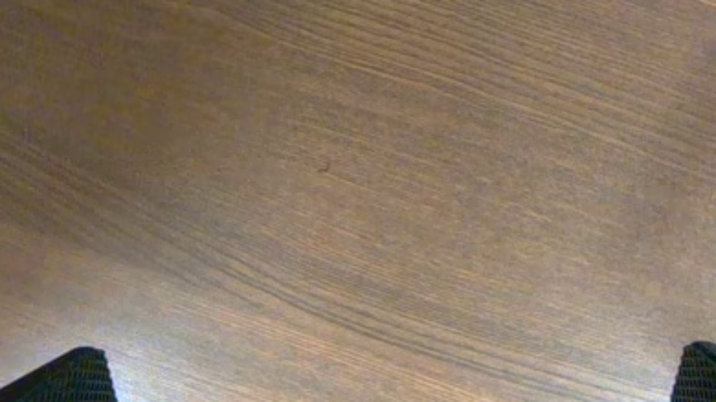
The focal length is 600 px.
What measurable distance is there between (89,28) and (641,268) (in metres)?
0.396

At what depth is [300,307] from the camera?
1.307ft

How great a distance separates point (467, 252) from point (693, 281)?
14.2cm

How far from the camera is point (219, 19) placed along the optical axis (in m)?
0.395

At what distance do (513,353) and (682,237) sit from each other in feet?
0.423

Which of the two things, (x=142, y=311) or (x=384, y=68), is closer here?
(x=384, y=68)

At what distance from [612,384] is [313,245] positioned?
210 mm

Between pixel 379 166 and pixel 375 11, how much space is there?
10.0 cm

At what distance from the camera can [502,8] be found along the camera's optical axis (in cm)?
36.8

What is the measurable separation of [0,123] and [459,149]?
0.313 meters

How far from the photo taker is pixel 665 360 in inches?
14.46

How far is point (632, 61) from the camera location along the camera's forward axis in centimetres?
35.9

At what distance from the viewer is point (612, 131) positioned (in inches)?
14.30

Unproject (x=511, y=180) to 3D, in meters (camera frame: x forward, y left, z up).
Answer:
(0.374, -0.098, 0.013)

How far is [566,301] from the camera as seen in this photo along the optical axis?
37.4 centimetres

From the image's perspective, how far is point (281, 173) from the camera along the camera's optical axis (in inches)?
15.54

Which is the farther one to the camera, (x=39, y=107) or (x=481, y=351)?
(x=39, y=107)

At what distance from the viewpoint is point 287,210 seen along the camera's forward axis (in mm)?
396

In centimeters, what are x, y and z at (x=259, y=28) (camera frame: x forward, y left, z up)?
(39.1, 6.4, 11.4)

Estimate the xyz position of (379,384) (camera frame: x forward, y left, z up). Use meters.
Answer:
(0.394, -0.014, -0.119)

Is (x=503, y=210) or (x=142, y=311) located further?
(x=142, y=311)
